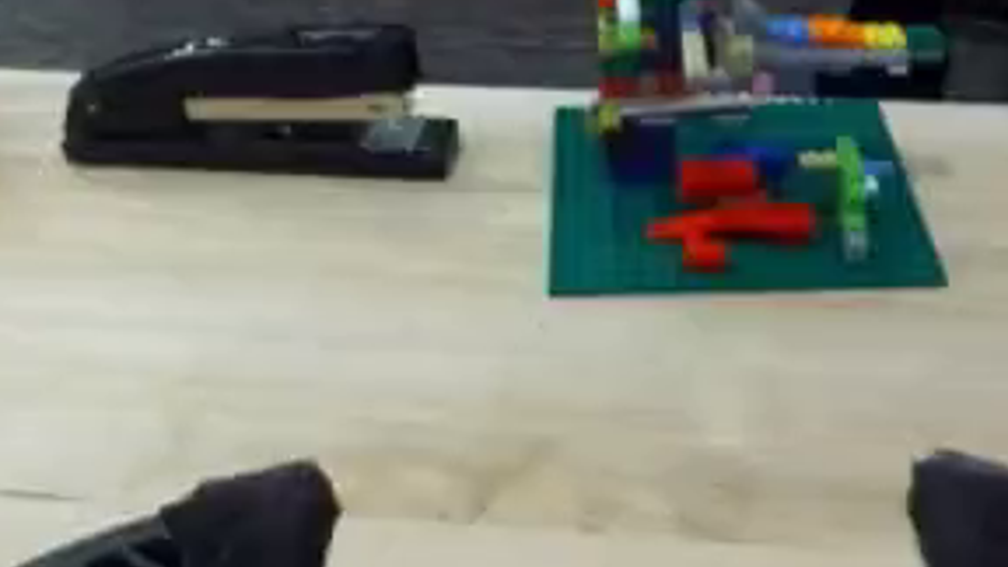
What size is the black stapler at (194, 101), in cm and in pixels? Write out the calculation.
True size ≈ 15.9 cm
Edges: (71, 101), (407, 101)
Size in the image = 407 − 71 = 336 px
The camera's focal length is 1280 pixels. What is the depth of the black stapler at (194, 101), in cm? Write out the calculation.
Distance from the camera = focal length × true size / size in the image = 1280 × 15.9 / 336 = 60.6 cm
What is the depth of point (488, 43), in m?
2.807
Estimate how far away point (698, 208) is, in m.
0.551
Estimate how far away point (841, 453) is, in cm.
43.9
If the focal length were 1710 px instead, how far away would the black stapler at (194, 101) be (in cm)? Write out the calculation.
Distance from the camera = focal length × true size / size in the image = 1710 × 15.9 / 336 = 80.9 cm
